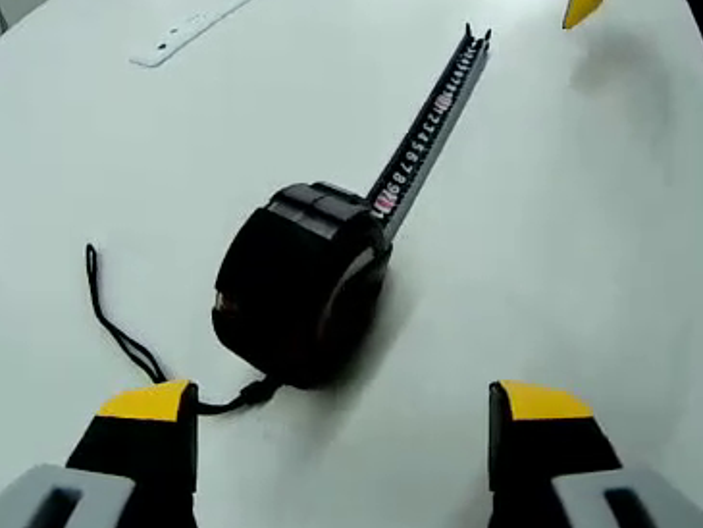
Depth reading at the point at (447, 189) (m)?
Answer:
0.251
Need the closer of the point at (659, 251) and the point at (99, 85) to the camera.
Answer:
point at (659, 251)
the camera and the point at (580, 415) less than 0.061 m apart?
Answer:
Nope
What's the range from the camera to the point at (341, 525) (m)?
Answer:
0.165
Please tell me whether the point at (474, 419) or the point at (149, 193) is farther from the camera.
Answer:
point at (149, 193)
